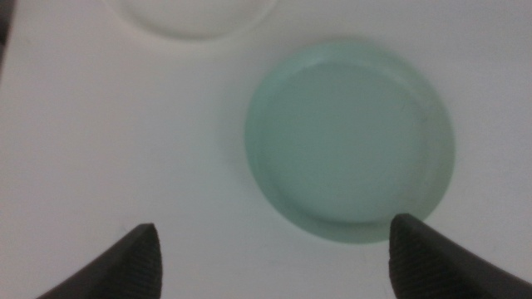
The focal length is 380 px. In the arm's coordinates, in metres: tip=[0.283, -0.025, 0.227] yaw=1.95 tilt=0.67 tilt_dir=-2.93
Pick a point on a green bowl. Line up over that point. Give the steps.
Green bowl: pixel (351, 149)
Spot straight below the gripper: (242, 257)
Error right in the picture ≈ 0.101 m
Error up in the picture ≈ 0.093 m
Picture right, in the arm's axes = (cos(yaw), sin(yaw)) = (cos(1.95), sin(1.95)) = (-0.370, 0.929)
Picture up, in the arm's axes = (-sin(yaw), cos(yaw)) = (-0.929, -0.370)
Move = error right · picture right + error up · picture up = 0.101 · (-0.370, 0.929) + 0.093 · (-0.929, -0.370) = (-0.124, 0.059) m
Goal = tip + move = (0.283, -0.025) + (-0.124, 0.059) = (0.159, 0.034) m
Distance to move = √((-0.124)² + 0.059²) = 0.137 m
Lined up before the move (within 0.02 m)? 0.137 ≥ 0.02, so no
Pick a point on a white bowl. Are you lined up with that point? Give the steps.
White bowl: pixel (195, 17)
Spot straight below the gripper: (242, 257)
Error right in the picture ≈ -0.044 m
Error up in the picture ≈ 0.232 m
Picture right, in the arm's axes = (cos(yaw), sin(yaw)) = (cos(1.95), sin(1.95)) = (-0.370, 0.929)
Picture up, in the arm's axes = (-sin(yaw), cos(yaw)) = (-0.929, -0.370)
Move = error right · picture right + error up · picture up = -0.044 · (-0.370, 0.929) + 0.232 · (-0.929, -0.370) = (-0.199, -0.127) m
Goal = tip + move = (0.283, -0.025) + (-0.199, -0.127) = (0.084, -0.152) m
Distance to move = √((-0.199)² + (-0.127)²) = 0.236 m
Lined up (within 0.02 m)? 0.236 ≥ 0.02, so no
